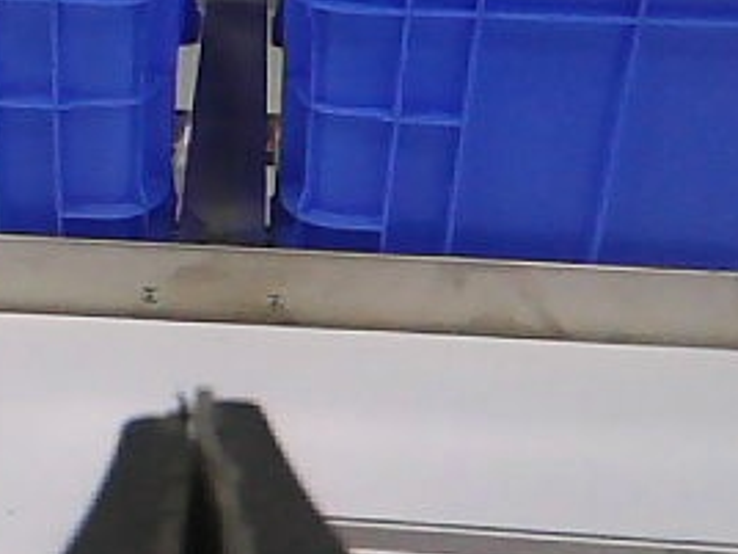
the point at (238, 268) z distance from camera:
60.4 centimetres
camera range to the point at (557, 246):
62.1 centimetres
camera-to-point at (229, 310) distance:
61.3 centimetres
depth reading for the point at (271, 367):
57.7 centimetres
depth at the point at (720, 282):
62.3 centimetres
